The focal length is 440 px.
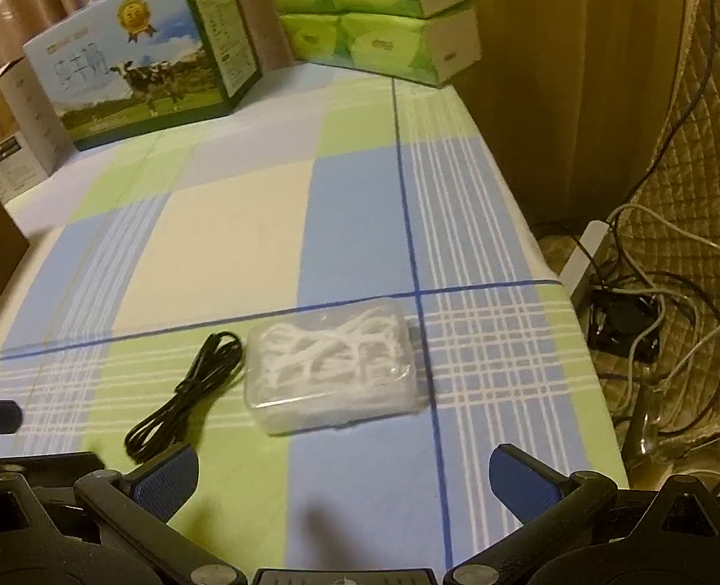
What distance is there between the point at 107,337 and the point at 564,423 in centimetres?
30.4

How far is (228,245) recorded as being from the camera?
1.088ft

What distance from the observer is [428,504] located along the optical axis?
18.6cm

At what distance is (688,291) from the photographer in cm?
56.0

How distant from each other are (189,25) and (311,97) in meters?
0.165

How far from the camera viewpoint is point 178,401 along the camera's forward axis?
227mm

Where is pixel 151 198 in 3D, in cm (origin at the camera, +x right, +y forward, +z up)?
(-20.5, 40.6, 9.7)

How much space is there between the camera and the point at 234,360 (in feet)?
0.837

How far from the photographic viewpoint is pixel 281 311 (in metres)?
0.279

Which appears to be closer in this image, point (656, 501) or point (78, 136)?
point (656, 501)

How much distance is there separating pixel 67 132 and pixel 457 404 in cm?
63.6

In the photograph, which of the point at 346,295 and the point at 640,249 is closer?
the point at 346,295

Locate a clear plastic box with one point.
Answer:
[334,372]

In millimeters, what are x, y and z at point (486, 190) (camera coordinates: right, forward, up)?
(95, 324, 78)

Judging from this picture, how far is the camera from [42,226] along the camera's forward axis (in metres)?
0.433

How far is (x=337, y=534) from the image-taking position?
0.183 metres

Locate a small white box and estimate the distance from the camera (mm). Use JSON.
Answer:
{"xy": [5, 130], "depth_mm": 445}

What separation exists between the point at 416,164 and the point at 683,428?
485 millimetres

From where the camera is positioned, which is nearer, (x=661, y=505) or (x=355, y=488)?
(x=661, y=505)
